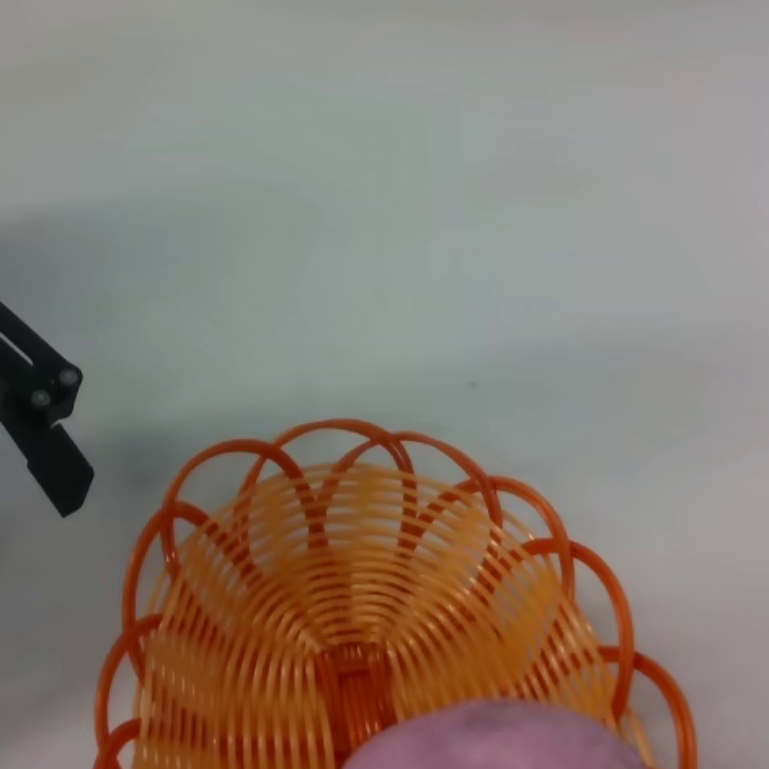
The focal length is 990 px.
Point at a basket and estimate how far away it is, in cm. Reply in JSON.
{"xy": [360, 596], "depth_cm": 27.4}
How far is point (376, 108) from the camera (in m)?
0.478
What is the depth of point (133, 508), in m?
0.319
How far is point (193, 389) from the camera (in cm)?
35.4
